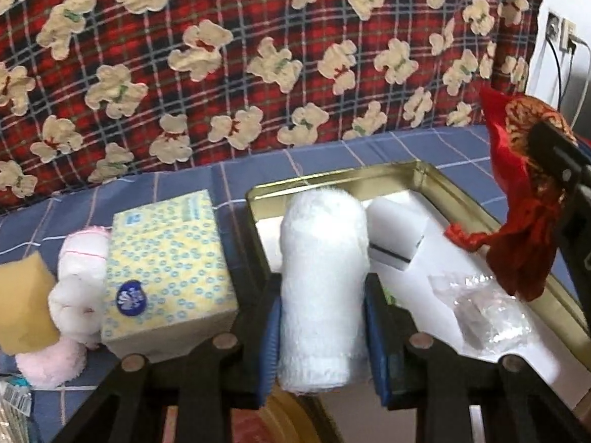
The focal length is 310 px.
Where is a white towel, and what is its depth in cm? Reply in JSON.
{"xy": [325, 239], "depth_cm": 11.2}
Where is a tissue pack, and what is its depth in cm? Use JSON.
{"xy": [170, 296], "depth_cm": 16.6}
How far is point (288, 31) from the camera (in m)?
0.338
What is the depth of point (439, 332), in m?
0.209
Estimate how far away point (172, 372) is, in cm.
6.9
